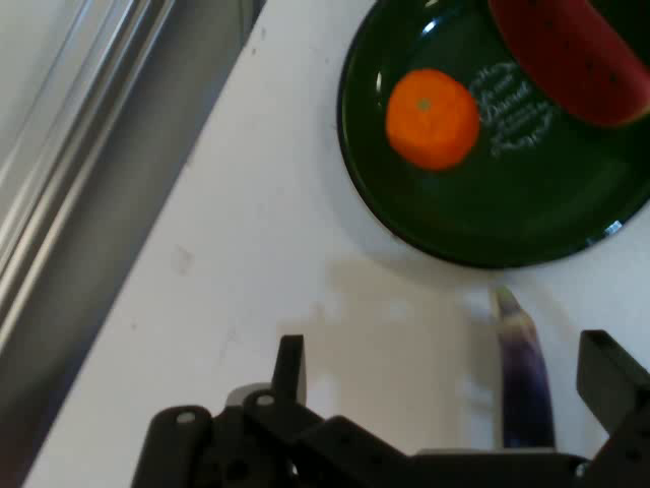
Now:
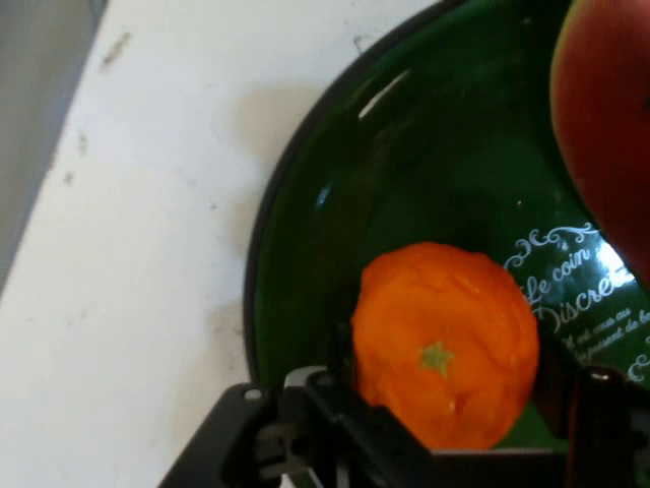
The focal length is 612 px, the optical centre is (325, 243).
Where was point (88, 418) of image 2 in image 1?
[247, 184]
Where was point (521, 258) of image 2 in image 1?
[479, 81]
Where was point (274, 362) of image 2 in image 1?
[349, 131]
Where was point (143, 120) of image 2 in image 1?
[291, 25]
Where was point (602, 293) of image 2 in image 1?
[519, 95]
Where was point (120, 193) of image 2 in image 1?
[276, 63]
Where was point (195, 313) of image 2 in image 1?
[309, 123]
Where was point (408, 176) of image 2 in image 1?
[423, 41]
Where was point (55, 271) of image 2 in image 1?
[238, 105]
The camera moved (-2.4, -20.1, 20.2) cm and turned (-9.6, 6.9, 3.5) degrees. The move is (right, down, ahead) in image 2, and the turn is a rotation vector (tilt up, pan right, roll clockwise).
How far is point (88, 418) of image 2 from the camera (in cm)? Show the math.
In image 1: (247, 184)
Lens distortion: small
Without the rotation = (247, 184) rotated by (9.6, -6.9, -3.5) degrees = (160, 83)
Parallax in y = 83 - 418 = -335 px
Pixels from centre = 83 - 243 = -160 px
Depth = (focal length × move down - pixels from centre × move ahead) / parallax = (612 × (-20.1) - (-160) × 20.2) / (-335) = (-12301.2 - (-3232)) / (-335) = -9069.2 / (-335) = 27.1 cm
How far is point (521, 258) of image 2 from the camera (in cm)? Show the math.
In image 1: (479, 81)
Lens distortion: small
Without the rotation = (479, 81) rotated by (9.6, -6.9, -3.5) degrees = (396, -37)
Parallax in y = -37 - 258 = -295 px
Pixels from centre = -37 - 243 = -280 px
Depth = (focal length × move down - pixels from centre × move ahead) / parallax = (612 × (-20.1) - (-280) × 20.2) / (-295) = (-12301.2 - (-5656)) / (-295) = -6645.2 / (-295) = 22.5 cm
